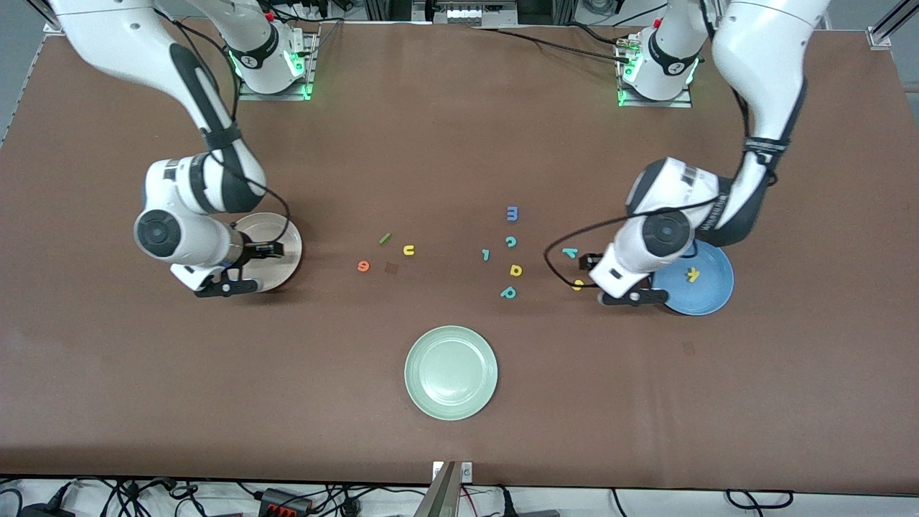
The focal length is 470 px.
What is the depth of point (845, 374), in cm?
102.8
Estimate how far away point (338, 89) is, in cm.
127.5
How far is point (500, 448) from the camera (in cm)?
98.2
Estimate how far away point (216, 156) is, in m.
0.73
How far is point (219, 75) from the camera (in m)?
1.28
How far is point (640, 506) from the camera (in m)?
0.95
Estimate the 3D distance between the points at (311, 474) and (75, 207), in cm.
88.7
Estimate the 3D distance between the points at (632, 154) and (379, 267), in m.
0.70
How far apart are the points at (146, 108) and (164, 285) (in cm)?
51.3
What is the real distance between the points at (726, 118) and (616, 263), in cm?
73.6
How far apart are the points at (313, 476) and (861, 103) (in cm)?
165.2
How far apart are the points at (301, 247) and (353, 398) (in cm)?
37.6
